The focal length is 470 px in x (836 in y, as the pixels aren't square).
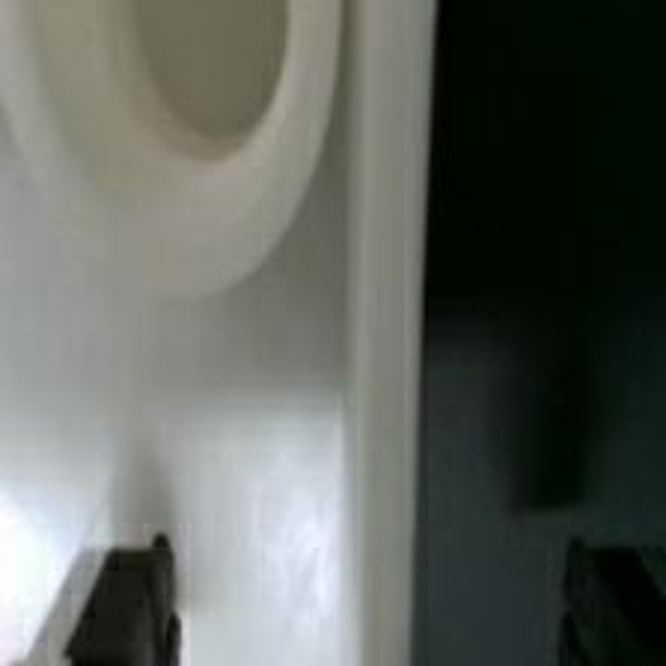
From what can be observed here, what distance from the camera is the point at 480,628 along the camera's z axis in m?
0.117
